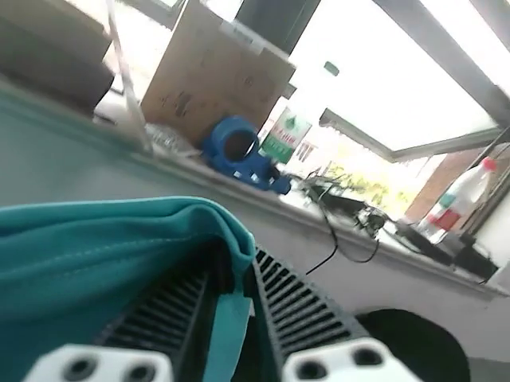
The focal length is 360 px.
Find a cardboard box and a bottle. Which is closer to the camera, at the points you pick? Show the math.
Cardboard box: at (211, 75), depth ≈ 70.7 cm
Bottle: at (465, 200), depth ≈ 117.0 cm
Depths: 70.7 < 117.0
Answer: cardboard box
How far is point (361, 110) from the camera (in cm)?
148.8
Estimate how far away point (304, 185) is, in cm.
95.0
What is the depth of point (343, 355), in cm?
7.4
